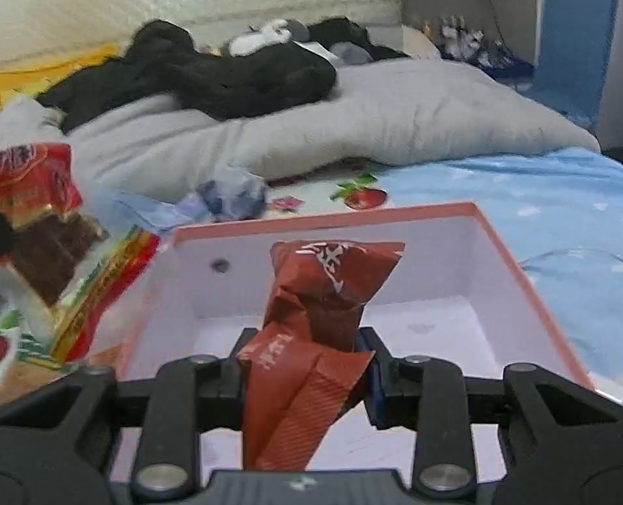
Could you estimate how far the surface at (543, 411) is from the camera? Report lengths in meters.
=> 0.072 m.
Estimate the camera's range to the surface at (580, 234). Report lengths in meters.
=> 0.601 m.
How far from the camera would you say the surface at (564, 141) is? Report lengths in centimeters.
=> 79.8 cm.
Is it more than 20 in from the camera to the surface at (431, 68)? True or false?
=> True.
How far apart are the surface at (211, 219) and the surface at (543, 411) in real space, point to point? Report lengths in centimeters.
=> 52.7 cm.
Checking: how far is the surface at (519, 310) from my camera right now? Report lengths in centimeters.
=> 37.0 cm.
